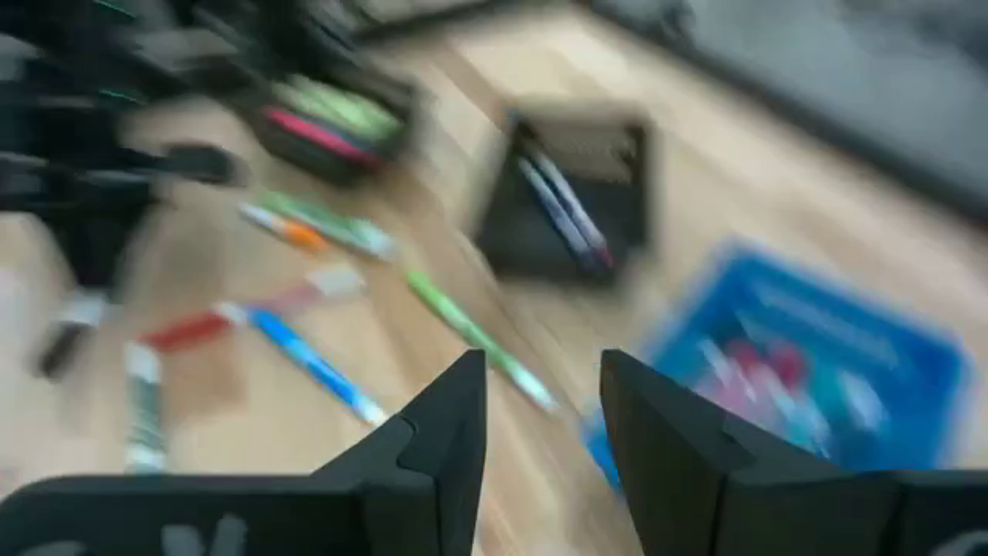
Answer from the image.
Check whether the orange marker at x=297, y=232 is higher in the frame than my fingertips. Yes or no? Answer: Yes.
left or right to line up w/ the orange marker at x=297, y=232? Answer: Going by the photo, left.
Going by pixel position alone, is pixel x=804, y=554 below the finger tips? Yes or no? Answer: Yes.
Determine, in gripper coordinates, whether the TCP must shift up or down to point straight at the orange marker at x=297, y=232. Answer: It's down.
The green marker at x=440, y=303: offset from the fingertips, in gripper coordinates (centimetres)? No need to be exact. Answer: It's 5 centimetres left, 7 centimetres down and 20 centimetres forward in the gripper's frame.
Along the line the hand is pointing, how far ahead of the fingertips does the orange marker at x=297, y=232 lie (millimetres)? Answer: 272 millimetres in the pointing direction.
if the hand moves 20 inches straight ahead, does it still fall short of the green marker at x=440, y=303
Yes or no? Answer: no
